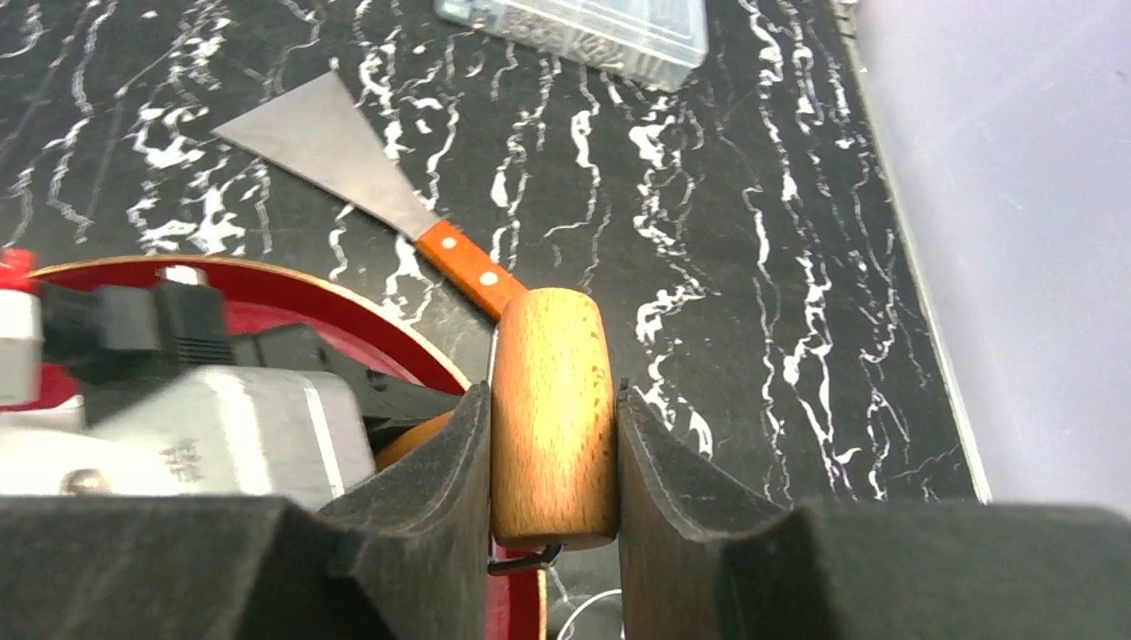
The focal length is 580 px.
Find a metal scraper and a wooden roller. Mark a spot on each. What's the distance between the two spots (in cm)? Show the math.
Metal scraper: pixel (304, 130), depth ≈ 33.8 cm
Wooden roller: pixel (555, 507), depth ≈ 11.6 cm
Difference in the image plane ≈ 21.5 cm
Depth difference = 33.8 - 11.6 = 22.2 cm
Distance = √(difference in the image plane² + depth difference²) = √(21.5² + 22.2²) = 30.9 cm
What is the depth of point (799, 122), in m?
0.507
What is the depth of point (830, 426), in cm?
38.0
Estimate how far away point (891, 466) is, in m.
0.383
